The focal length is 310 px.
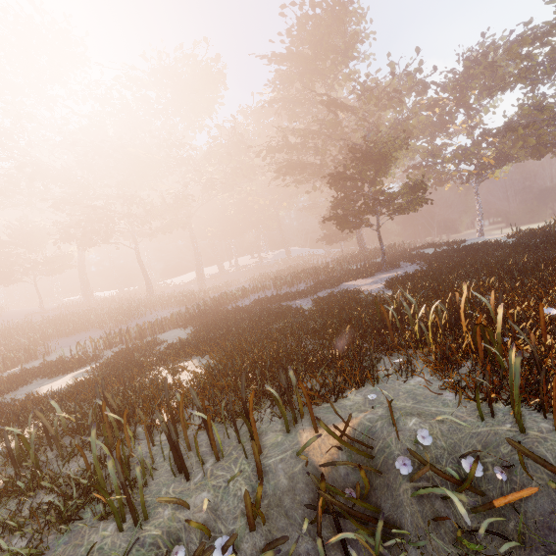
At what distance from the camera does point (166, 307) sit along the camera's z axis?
37.6 m

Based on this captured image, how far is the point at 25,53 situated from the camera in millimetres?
42738

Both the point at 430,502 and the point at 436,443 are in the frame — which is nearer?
the point at 430,502

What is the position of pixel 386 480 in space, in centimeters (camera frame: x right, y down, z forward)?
(142, 264, 398)

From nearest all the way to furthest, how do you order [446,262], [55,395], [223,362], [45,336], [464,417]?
[464,417] → [223,362] → [55,395] → [446,262] → [45,336]

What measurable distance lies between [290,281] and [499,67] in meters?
29.9

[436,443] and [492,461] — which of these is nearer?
[492,461]

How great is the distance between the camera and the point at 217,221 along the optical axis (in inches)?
2868

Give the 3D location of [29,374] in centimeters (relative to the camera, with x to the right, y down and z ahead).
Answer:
(-1238, 483, 1611)

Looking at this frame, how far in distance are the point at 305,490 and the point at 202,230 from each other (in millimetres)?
72506

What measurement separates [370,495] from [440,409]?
1.60 metres

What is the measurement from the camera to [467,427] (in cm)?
416

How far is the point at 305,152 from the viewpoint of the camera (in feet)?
117

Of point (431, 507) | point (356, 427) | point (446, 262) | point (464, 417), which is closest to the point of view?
point (431, 507)

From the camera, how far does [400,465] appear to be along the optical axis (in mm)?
3743

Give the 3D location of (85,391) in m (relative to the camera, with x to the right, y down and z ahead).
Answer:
(-5.92, 3.52, 9.86)

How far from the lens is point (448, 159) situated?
112ft

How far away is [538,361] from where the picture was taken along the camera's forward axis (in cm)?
438

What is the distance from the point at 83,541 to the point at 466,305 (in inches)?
318

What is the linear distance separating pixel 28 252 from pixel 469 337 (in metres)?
55.7

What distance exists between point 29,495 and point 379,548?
5.50 m

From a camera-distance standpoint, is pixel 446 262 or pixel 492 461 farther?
pixel 446 262

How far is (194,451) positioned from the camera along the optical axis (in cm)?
530
